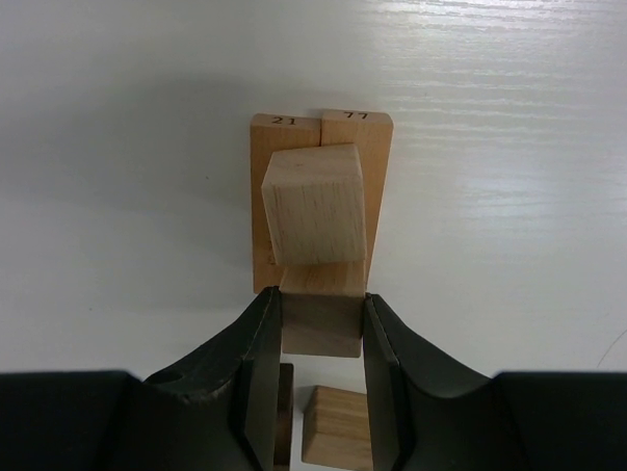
Straight-line distance, point (x=287, y=51) to point (x=87, y=8), in millimeters?
Answer:
65 millimetres
From where this photo was taken, how far away is point (x=37, y=202), in millimeters?
Answer:
173 millimetres
how far away is point (x=87, y=8) from the camera in this shot
Use millimeters.
Answer:
135 millimetres
Along the viewing direction, how far away is point (x=403, y=10), in millimeters?
Answer:
132 millimetres
what depth is point (x=299, y=311) at
Use millimeters.
Answer:
133 millimetres
depth from camera for point (x=163, y=121)
Use millimeters.
Answer:
154 millimetres
